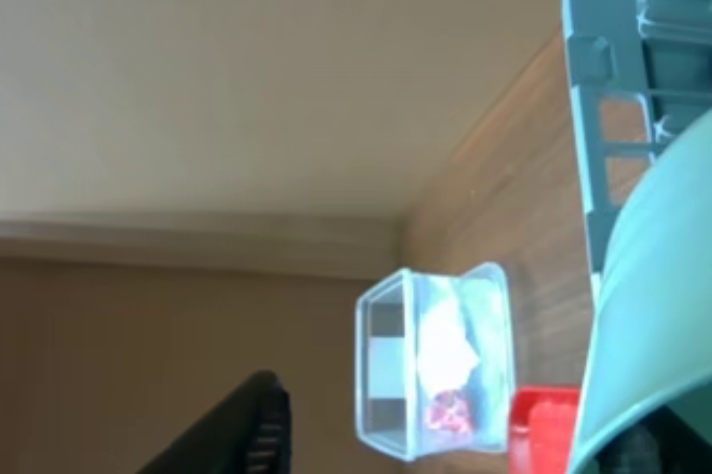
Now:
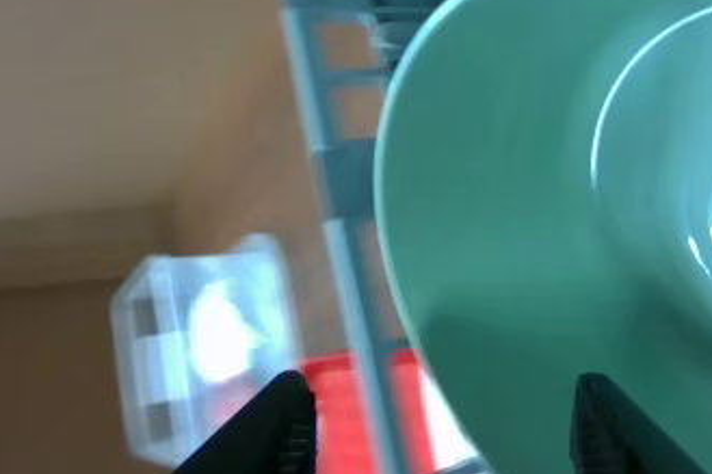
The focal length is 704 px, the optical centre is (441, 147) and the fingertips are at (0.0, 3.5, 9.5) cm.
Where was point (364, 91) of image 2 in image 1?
[632, 162]
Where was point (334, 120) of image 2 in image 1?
[603, 185]
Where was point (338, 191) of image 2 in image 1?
[599, 249]
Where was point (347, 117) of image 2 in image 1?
[613, 184]
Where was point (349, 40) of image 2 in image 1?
[625, 116]
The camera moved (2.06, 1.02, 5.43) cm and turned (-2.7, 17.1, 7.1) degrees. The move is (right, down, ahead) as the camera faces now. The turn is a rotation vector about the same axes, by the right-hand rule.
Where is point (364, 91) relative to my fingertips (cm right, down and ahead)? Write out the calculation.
Same point in image 1: (632, 162)
Lens distortion: small
Without the rotation = (632, 162) rotated by (2.7, -17.1, -7.1) degrees = (416, 119)
Parallax in x = 416 - 364 = 52 px
Pixels from centre = 416 - 441 = -25 px
Depth = (focal length * move right - pixels from centre * move ahead) / parallax = (704 * 2.06 - (-25) * 5.43) / 52 = (1450.24 - (-135.75)) / 52 = 1585.99 / 52 = 30.5 cm
Right of the camera = (x - centre x) * depth / focal length = (364 - 441) * 30.5 / 704 = -3.3 cm
Down from the camera = (y - centre y) * depth / focal length = (91 - 147) * 30.5 / 704 = -2.4 cm
From the fingertips = (right, down, depth) - fingertips = (-3.3, -2.4, 30.5) - (0.0, 3.5, 9.5) = (-3.3, -5.9, 21.0) cm
Between the fingers? no
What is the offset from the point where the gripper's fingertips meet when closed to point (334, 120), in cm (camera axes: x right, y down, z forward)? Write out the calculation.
Same point in image 1: (603, 185)
Lens distortion: small
Without the rotation = (603, 185) rotated by (2.7, -17.1, -7.1) degrees = (392, 144)
Parallax in x = 392 - 334 = 58 px
Pixels from centre = 392 - 441 = -49 px
Depth = (focal length * move right - pixels from centre * move ahead) / parallax = (704 * 2.06 - (-49) * 5.43) / 58 = (1450.24 - (-266.07)) / 58 = 1716.31 / 58 = 29.6 cm
Right of the camera = (x - centre x) * depth / focal length = (334 - 441) * 29.6 / 704 = -4.5 cm
Down from the camera = (y - centre y) * depth / focal length = (120 - 147) * 29.6 / 704 = -1.1 cm
From the fingertips = (right, down, depth) - fingertips = (-4.5, -1.1, 29.6) - (0.0, 3.5, 9.5) = (-4.5, -4.6, 20.1) cm
Between the fingers? no
